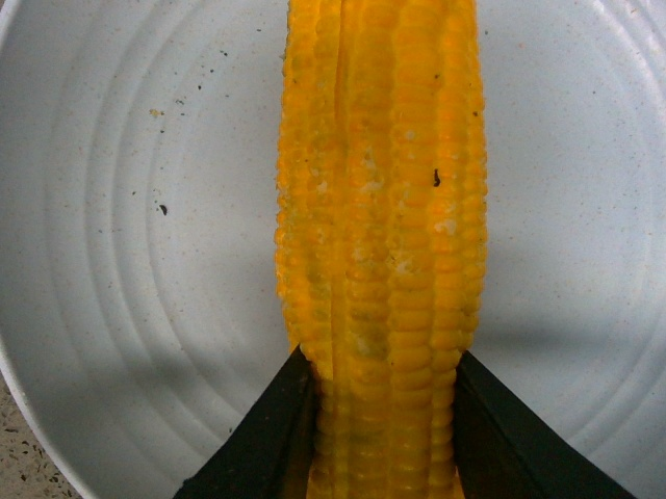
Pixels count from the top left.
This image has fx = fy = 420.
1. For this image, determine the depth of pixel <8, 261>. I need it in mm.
96 millimetres
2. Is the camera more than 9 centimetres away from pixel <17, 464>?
Yes
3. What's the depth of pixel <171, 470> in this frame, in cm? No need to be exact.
11 centimetres
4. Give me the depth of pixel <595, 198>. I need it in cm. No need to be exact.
13 centimetres
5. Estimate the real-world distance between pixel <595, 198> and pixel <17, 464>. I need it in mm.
198 millimetres
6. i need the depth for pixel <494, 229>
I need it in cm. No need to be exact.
13 centimetres
